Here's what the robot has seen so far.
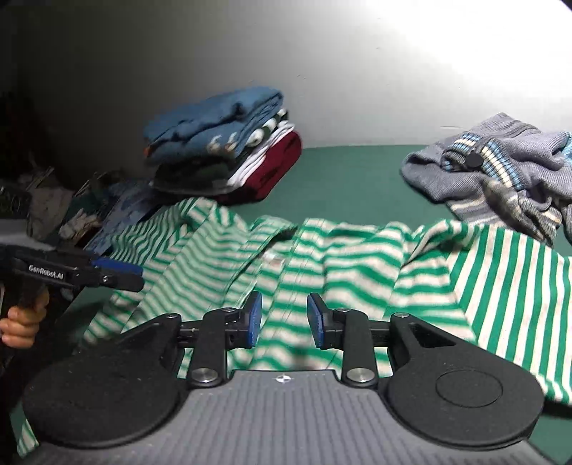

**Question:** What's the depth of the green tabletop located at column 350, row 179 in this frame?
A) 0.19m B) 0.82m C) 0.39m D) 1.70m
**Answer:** C)

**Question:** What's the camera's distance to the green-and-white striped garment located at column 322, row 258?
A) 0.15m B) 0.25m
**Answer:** B)

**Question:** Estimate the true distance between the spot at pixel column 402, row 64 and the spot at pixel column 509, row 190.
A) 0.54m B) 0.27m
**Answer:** B)

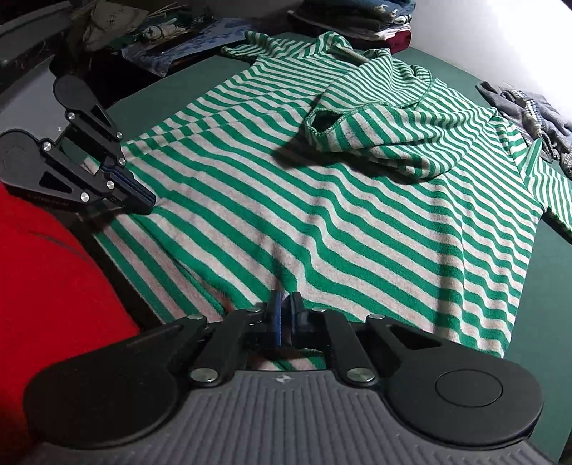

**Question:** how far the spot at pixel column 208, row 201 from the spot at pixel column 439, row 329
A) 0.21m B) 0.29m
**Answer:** A)

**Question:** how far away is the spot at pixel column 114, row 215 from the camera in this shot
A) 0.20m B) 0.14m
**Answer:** A)

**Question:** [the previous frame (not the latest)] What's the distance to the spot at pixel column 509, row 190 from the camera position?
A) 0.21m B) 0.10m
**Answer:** A)

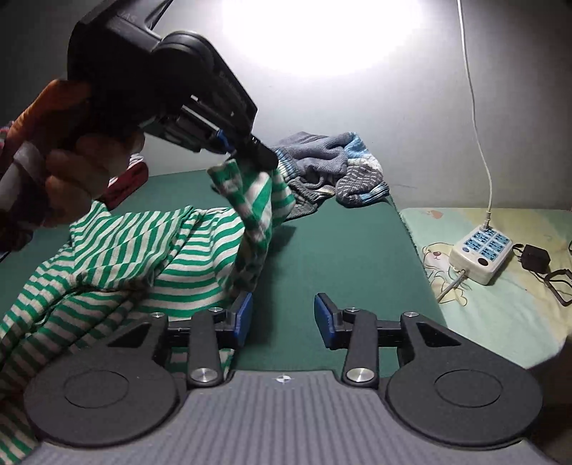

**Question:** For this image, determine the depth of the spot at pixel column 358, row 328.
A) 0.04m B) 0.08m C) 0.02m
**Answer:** B)

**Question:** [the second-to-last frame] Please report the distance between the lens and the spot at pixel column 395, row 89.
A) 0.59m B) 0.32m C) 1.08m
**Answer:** B)

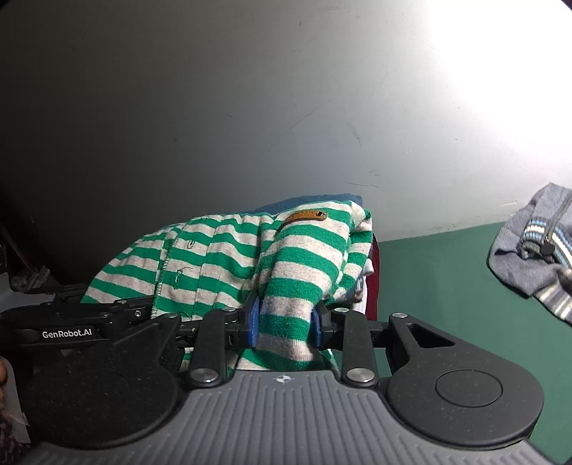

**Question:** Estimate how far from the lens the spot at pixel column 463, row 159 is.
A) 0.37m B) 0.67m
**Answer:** A)

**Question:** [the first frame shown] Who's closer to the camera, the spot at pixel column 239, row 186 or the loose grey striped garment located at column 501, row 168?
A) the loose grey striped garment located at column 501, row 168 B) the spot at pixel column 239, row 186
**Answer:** A)

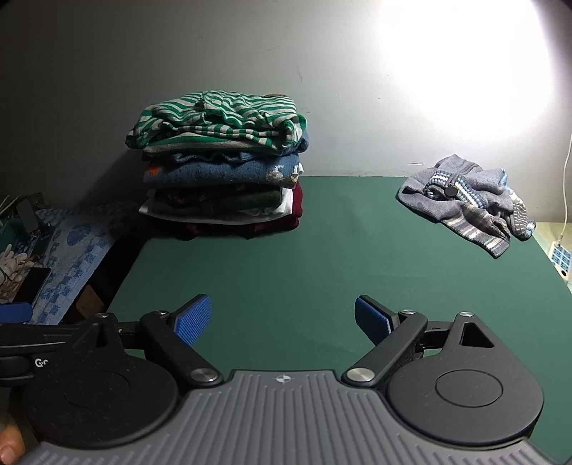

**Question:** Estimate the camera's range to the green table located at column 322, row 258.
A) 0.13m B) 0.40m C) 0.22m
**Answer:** B)

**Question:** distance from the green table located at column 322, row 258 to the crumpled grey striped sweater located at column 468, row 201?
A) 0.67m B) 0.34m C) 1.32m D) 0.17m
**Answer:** B)

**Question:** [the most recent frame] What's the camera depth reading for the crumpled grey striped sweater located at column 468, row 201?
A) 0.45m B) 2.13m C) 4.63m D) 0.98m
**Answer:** A)

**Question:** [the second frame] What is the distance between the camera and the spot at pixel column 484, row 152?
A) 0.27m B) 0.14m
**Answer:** A)

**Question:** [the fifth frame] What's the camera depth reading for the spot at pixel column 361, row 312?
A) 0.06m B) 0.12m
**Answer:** B)

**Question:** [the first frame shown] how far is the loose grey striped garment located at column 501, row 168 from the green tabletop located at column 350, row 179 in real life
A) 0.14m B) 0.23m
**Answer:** B)

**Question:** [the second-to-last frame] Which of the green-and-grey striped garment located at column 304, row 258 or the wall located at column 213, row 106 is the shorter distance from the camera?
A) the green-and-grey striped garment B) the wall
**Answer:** A)

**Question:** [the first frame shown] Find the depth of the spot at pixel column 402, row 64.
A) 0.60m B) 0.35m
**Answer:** B)

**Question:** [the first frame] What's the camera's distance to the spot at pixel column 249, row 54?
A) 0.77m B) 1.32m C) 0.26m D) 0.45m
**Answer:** D)

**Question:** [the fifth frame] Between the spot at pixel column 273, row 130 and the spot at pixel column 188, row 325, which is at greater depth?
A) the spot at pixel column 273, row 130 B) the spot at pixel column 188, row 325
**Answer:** A)

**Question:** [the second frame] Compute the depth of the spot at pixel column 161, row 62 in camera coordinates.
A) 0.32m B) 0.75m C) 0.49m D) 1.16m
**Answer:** C)

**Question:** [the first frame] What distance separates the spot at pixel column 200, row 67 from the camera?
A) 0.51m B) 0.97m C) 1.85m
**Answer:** A)

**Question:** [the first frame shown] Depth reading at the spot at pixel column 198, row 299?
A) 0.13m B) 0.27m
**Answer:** B)

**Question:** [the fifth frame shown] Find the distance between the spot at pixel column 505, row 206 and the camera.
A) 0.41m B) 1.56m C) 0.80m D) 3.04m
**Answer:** A)

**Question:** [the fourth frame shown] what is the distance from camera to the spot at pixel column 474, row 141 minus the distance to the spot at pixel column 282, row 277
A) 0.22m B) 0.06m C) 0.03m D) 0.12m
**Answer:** A)

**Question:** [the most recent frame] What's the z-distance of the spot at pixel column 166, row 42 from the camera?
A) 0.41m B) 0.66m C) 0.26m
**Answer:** A)

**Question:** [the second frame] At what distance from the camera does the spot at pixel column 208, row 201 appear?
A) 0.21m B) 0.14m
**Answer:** A)

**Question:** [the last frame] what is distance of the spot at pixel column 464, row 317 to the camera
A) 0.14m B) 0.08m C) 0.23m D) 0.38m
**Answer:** B)

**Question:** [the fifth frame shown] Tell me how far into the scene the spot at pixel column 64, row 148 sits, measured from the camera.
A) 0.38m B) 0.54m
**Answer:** B)

